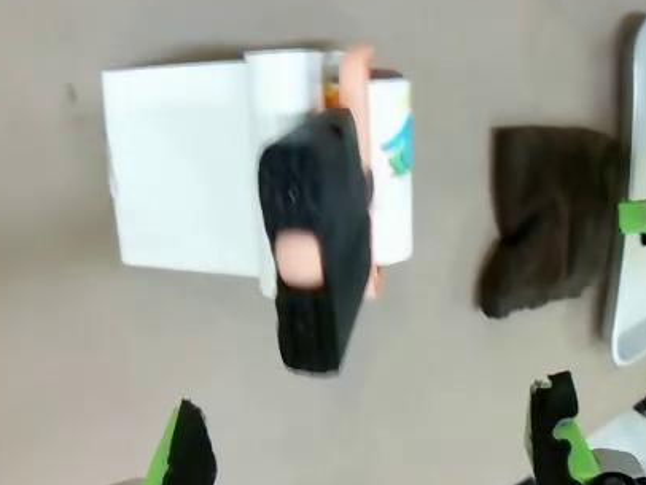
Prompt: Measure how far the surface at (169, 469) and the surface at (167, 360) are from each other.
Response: 22.8 centimeters

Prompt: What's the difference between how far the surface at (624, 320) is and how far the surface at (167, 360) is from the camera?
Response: 24.7 centimeters

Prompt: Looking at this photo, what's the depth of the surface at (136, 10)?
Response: 26.7 centimeters

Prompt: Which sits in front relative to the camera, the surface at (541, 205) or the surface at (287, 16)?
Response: The surface at (287, 16)

